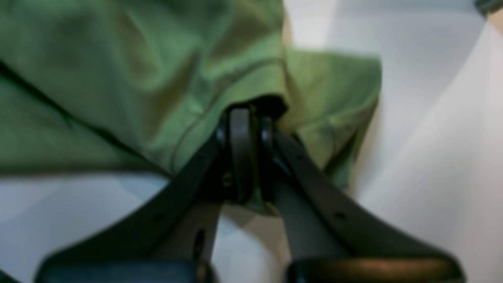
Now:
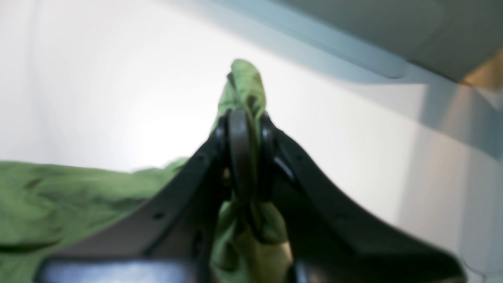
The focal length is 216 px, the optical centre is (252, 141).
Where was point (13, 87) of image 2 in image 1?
out of view
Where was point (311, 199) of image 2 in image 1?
on the gripper
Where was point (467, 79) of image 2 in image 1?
out of view
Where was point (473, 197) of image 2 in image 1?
out of view
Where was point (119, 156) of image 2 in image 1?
out of view
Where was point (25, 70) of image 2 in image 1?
out of view
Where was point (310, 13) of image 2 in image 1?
out of view
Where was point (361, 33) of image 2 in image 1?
out of view
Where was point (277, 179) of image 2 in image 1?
on the gripper
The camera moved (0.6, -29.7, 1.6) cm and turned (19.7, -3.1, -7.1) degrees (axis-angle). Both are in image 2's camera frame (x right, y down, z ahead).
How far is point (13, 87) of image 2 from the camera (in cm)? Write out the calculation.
In image 1: out of view, so can't triangulate
Depth ≈ 27.7 cm
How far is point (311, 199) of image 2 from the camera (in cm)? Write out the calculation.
In image 1: it moves with the camera, so can't triangulate
Depth ≈ 6.3 cm
